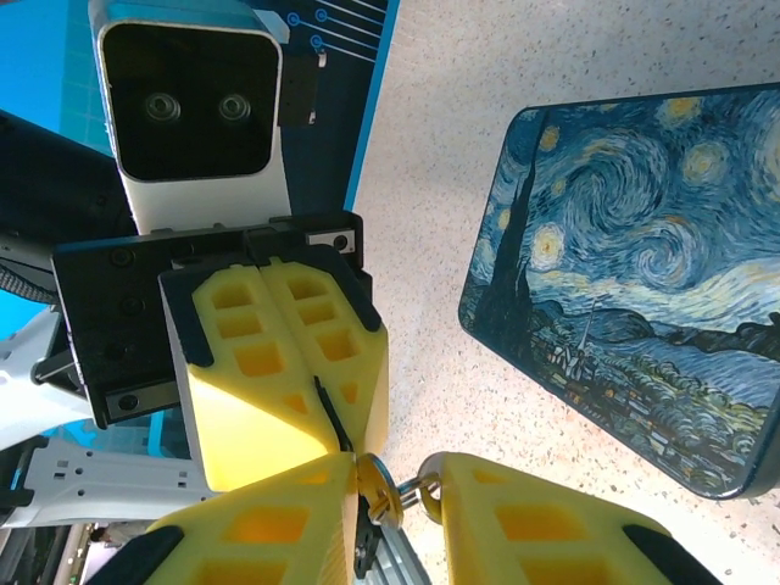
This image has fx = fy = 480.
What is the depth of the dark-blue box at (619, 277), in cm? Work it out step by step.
Real size ≈ 13.8 cm
Opposite edges: (619, 99), (619, 440)
Size in the image = 440 - 99 = 341 px
Distance = focal length × real size / size in the image = 480 × 13.8 / 341 = 19.4 cm
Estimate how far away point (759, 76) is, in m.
0.220
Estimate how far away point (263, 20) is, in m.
0.128
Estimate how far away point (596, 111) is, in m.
0.208
